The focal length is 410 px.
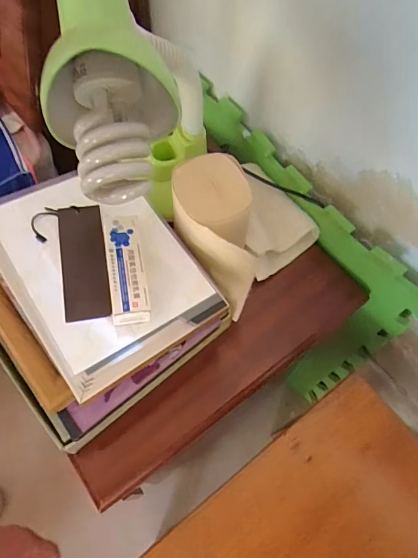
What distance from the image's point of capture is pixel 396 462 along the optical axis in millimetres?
472

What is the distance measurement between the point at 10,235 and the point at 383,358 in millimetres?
581

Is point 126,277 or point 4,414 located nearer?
point 126,277

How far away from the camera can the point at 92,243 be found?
1.507 feet

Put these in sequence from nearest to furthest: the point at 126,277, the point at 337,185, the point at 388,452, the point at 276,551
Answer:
the point at 126,277 → the point at 276,551 → the point at 388,452 → the point at 337,185

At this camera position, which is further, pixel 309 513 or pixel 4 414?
pixel 4 414

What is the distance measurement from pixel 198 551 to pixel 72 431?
0.187 metres

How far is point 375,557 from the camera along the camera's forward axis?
0.431m

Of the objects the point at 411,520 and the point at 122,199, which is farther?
the point at 411,520

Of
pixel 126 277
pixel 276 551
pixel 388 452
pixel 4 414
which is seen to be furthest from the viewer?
pixel 4 414

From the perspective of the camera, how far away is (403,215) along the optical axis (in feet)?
1.547

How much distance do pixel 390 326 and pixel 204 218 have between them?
329 mm

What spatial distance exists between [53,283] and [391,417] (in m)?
0.433

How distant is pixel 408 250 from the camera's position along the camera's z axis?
499mm

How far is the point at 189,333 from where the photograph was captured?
0.391 m

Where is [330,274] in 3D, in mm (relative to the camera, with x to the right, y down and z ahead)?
(159, -5, 540)

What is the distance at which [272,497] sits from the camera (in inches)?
17.81

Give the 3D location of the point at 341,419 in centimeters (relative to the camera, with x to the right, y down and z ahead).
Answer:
(15.8, 16.8, 48.9)

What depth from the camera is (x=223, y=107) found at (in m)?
0.607

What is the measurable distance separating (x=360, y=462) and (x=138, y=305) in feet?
1.055

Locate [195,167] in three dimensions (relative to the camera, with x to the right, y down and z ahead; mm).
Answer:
(-14, -116, 428)

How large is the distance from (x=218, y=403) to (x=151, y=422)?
0.254 ft

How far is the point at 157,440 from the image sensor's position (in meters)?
0.446
